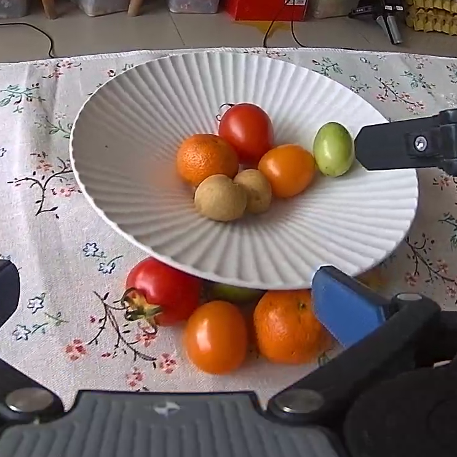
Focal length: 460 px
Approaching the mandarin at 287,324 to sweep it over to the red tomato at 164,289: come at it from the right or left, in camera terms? right
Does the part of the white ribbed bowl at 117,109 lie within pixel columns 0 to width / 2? yes
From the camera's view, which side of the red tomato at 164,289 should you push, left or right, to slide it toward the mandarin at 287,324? left
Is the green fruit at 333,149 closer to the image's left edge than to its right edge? no
